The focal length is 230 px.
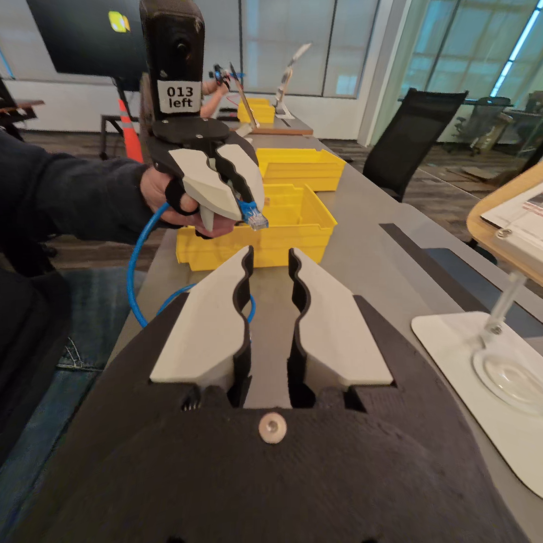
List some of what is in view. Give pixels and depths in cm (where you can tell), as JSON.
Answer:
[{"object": "cord", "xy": [131, 264]}, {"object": "plug", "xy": [256, 219], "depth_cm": 16.0}]

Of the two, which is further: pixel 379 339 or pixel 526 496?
pixel 526 496

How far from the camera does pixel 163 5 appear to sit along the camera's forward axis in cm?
16.2

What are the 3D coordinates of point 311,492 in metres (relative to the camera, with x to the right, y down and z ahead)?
(0.007, 0.040, 0.041)

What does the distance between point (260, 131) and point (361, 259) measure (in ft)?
5.11

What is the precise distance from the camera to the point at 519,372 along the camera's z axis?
31.0 centimetres

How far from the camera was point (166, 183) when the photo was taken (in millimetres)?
223

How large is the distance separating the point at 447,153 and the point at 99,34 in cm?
564.6

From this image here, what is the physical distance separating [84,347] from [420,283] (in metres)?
0.59

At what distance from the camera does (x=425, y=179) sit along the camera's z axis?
3.18m

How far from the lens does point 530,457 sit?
0.801ft

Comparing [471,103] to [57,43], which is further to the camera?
[471,103]

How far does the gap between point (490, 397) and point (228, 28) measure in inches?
213.05

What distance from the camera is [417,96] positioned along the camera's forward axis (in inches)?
45.90

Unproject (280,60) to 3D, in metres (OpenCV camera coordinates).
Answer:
(0.157, -3.720, 4.014)

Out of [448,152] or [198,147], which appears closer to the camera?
[198,147]

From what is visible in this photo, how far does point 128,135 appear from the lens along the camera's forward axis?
9.769ft

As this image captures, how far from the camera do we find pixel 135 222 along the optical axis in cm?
29.4
